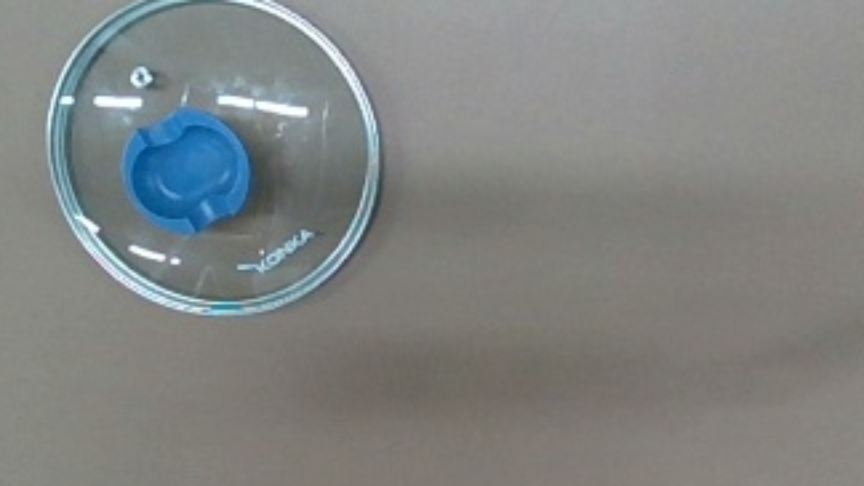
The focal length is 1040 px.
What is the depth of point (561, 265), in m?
0.557
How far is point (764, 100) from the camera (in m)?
0.536
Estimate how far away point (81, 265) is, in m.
0.557
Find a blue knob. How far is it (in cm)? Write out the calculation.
Position in the image: (188, 166)
Edge pixels: (132, 199), (241, 144)
Apparent size = √((241 − 132)² + (199 − 144)²) = 122 px
True size ≈ 5.9 cm
Distance from the camera = focal length × true size ÷ apparent size = 1040 × 5.9 ÷ 122 = 50.3 cm
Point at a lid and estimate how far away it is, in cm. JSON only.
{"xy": [212, 121], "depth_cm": 48.8}
